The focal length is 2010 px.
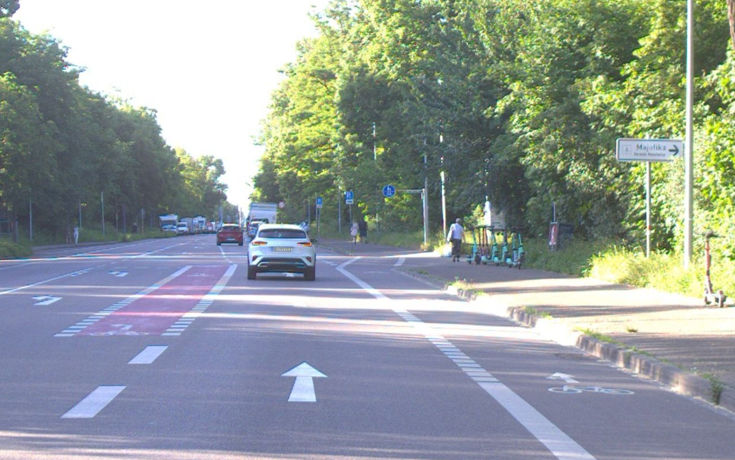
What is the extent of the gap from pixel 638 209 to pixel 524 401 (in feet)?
112

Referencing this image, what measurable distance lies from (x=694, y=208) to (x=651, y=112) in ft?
17.0

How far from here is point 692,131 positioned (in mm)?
48410

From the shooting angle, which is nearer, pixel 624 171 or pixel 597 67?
pixel 624 171

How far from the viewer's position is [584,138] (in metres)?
51.8

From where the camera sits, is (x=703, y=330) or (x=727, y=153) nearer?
(x=703, y=330)

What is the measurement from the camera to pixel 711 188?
40273mm

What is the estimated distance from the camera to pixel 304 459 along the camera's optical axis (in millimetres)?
13065

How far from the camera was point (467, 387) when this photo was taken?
19.3m

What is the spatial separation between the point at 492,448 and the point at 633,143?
3138cm

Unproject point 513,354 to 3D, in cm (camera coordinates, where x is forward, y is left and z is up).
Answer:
(2480, -179, -152)

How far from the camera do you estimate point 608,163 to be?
51.6 m

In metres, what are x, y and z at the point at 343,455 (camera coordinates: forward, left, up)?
(13.35, 0.16, -1.48)

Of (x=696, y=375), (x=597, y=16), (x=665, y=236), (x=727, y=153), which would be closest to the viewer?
(x=696, y=375)

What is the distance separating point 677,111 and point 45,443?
35.6 metres

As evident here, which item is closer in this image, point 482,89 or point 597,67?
point 597,67

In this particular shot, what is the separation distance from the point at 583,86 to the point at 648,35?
9.04 ft

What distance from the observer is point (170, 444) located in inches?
542

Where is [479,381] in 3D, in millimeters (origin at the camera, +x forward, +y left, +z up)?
(20106, -1120, -1499)

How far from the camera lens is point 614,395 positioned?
61.8 ft

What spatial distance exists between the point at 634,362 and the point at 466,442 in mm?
9793

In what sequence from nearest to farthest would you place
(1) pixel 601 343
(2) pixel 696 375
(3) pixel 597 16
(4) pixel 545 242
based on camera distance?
(2) pixel 696 375
(1) pixel 601 343
(3) pixel 597 16
(4) pixel 545 242

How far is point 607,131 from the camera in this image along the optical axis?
50.9 metres
